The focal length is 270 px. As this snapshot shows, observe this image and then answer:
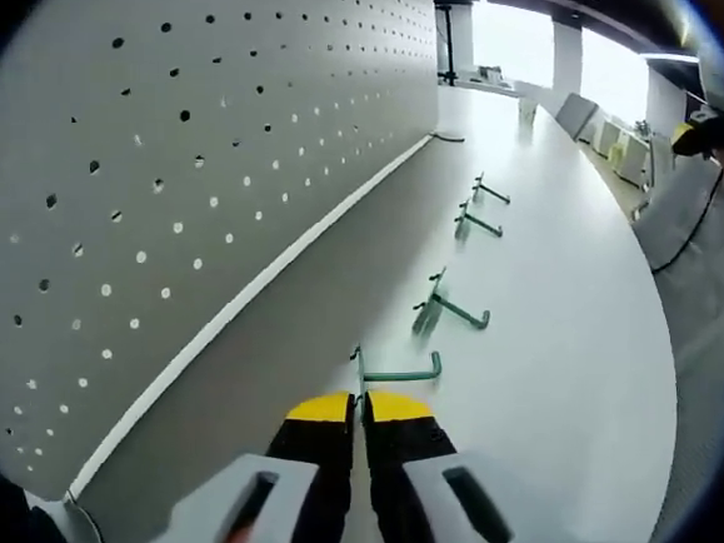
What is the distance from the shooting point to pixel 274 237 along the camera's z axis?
0.18 m

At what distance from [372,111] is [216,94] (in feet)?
0.56

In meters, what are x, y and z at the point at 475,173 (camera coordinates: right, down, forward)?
(0.149, -0.127, 0.305)

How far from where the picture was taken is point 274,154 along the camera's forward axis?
0.15m

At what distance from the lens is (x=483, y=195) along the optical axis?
0.26 m

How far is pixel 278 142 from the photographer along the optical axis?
15.0 centimetres

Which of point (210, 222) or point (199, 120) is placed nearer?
point (199, 120)

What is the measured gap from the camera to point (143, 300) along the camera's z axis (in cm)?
10.2

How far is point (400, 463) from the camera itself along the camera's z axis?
5.5cm

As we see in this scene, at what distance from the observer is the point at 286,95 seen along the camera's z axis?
5.48 inches

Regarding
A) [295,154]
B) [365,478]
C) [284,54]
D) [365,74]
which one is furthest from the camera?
[365,74]

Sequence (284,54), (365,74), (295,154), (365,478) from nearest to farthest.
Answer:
(365,478) < (284,54) < (295,154) < (365,74)

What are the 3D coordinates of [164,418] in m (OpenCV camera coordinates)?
(-0.116, 0.088, 0.106)

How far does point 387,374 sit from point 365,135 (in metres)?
0.22

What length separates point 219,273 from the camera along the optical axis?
145mm

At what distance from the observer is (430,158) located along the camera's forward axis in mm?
343

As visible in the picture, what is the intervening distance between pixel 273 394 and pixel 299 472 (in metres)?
0.08

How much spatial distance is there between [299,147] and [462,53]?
5.91m

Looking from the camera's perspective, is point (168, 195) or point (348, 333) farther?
point (348, 333)

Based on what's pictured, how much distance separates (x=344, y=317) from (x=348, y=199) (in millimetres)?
132

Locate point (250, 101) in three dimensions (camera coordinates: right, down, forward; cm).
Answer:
(-6.3, -9.7, 11.9)

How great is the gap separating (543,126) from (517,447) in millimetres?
894
